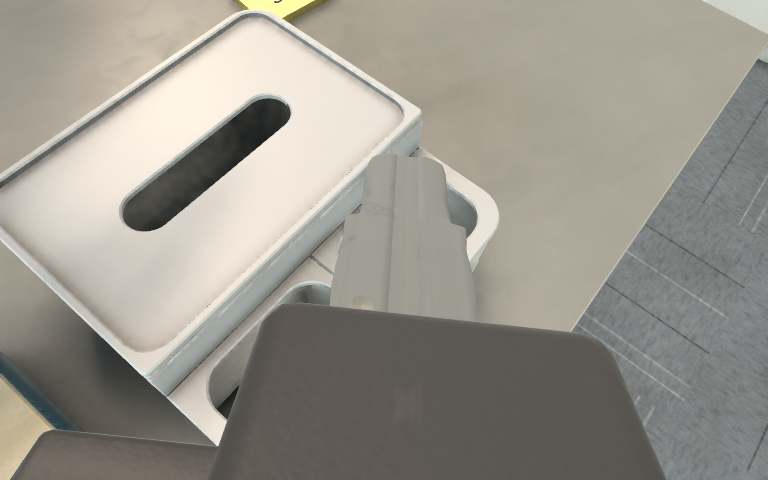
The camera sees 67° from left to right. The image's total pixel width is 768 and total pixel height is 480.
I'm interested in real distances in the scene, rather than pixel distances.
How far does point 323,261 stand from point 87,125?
0.13 metres

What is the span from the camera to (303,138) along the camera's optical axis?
287 millimetres

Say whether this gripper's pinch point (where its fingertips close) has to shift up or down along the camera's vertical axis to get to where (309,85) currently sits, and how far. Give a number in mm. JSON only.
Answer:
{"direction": "up", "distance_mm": 65}

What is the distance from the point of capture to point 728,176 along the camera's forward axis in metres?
1.38

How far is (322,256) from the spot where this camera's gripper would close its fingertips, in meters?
0.12

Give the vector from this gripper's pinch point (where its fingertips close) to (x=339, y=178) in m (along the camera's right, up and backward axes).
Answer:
(-0.027, 0.013, -0.109)

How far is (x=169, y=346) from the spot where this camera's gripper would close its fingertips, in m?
0.12

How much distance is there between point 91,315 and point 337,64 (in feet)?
0.57

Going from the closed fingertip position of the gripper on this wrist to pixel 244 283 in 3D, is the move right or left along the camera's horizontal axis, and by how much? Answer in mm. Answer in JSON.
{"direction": "left", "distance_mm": 65}

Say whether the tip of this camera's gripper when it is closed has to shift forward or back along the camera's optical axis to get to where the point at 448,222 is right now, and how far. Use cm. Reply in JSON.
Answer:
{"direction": "back", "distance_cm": 3.6}

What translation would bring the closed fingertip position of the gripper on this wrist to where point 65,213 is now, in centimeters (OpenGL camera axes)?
(-14.9, -0.5, -9.1)

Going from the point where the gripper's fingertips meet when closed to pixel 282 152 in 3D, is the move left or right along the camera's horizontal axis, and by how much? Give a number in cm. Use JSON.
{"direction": "left", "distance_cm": 5.6}

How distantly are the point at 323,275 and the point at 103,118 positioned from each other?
0.440 feet

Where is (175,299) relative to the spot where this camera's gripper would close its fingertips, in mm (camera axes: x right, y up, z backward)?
(-94, -42, -75)

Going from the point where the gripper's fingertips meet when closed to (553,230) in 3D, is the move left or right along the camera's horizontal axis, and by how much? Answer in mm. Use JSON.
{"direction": "right", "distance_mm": 111}

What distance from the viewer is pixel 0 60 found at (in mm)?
439

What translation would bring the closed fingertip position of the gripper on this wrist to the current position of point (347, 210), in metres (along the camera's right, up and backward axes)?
(-0.024, -0.002, -0.122)

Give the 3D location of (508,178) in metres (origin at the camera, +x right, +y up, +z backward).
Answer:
(0.090, 0.044, -0.417)

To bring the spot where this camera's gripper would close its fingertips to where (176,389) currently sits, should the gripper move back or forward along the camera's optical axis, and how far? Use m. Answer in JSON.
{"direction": "forward", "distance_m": 0.081}

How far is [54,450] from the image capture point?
0.198ft
